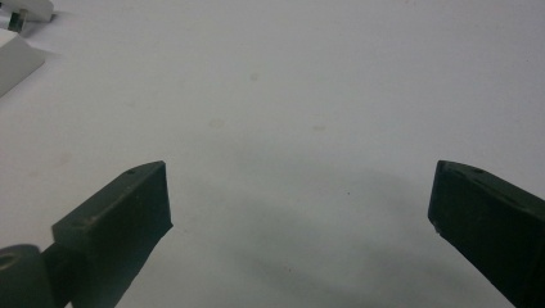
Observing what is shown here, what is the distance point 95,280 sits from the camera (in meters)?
0.061

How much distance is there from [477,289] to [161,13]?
10.86 inches

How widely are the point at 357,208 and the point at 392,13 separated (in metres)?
0.161

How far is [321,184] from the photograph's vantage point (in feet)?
0.435

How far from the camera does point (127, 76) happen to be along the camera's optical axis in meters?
0.193

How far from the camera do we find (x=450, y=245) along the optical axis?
0.366ft

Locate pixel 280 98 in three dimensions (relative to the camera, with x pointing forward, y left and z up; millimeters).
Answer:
(167, -5, 33)

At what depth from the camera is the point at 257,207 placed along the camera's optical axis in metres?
0.129

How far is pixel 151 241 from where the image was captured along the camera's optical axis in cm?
8.1

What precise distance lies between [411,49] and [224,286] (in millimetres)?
179

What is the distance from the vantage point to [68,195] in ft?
0.466

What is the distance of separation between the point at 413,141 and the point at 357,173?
35 millimetres

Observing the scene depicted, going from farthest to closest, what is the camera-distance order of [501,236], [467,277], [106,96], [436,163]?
[106,96] → [436,163] → [467,277] → [501,236]

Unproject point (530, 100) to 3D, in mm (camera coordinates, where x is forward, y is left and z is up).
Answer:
(150, -139, 29)

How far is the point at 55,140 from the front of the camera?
0.540 ft

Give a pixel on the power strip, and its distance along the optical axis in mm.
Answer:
(16, 54), 193 mm

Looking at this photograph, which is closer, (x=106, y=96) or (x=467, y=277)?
(x=467, y=277)

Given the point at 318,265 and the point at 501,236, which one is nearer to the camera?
the point at 501,236
